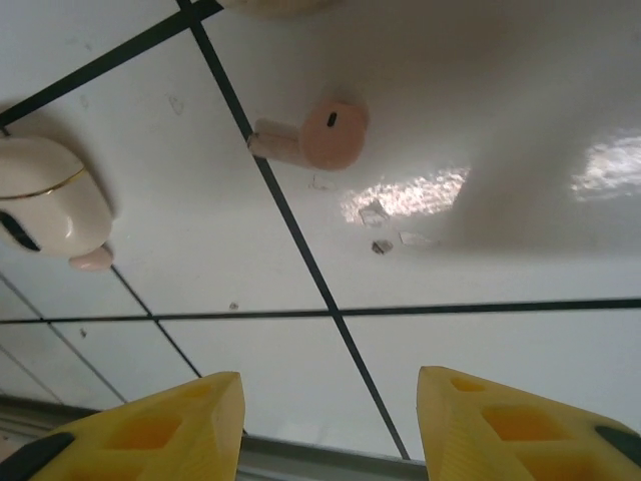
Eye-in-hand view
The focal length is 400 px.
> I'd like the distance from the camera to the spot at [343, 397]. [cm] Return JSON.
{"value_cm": 17.6}
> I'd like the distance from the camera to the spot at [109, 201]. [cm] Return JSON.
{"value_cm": 14.8}
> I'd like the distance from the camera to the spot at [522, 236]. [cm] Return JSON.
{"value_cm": 10.0}
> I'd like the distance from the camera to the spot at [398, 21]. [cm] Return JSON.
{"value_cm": 8.1}
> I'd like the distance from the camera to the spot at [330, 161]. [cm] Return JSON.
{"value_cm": 9.4}
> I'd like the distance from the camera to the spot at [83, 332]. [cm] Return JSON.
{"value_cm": 23.0}
